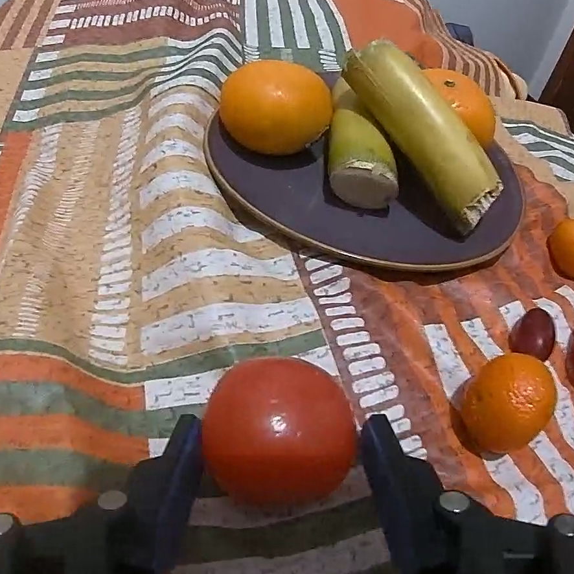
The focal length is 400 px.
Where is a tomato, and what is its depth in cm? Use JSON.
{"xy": [278, 429], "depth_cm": 9.9}
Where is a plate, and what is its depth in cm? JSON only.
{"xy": [285, 197], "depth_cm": 19.0}
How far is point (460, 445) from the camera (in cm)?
13.2
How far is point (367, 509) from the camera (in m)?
0.117
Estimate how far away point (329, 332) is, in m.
0.154
